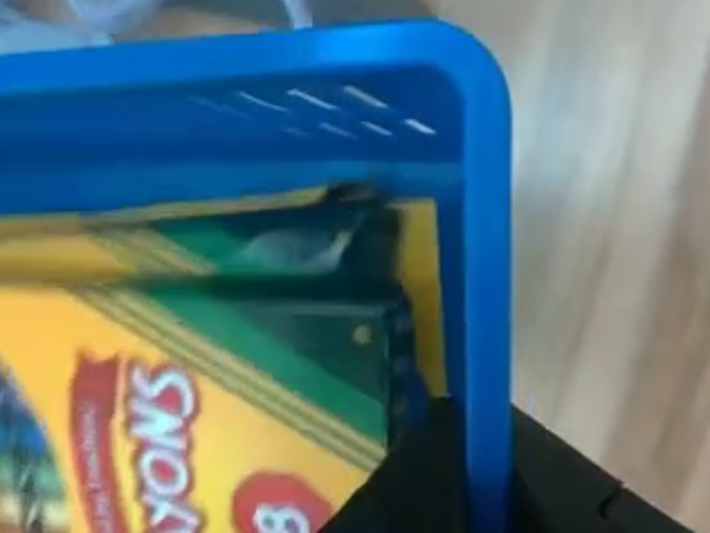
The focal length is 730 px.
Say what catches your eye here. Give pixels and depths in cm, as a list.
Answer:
- crayon box (111, 437): 13.1 cm

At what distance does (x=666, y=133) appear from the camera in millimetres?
235

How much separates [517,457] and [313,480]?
0.160ft

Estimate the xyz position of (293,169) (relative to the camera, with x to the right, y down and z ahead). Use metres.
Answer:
(-0.012, -0.019, 0.145)

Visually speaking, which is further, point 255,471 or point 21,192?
point 21,192

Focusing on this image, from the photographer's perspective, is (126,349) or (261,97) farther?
(126,349)

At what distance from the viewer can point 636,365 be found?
0.794 feet

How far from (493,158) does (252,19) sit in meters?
0.247

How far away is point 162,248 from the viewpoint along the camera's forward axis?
5.23 inches

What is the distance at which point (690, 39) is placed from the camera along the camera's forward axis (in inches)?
9.04

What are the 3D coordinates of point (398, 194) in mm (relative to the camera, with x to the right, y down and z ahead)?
(8, -13, 135)

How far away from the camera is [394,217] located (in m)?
0.128

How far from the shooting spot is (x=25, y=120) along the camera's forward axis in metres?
0.115

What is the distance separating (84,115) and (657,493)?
0.717 ft

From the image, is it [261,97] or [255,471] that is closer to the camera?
[261,97]

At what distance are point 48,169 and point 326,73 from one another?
0.328 ft

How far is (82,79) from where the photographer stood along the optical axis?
0.086 metres

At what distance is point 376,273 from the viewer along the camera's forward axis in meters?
0.126
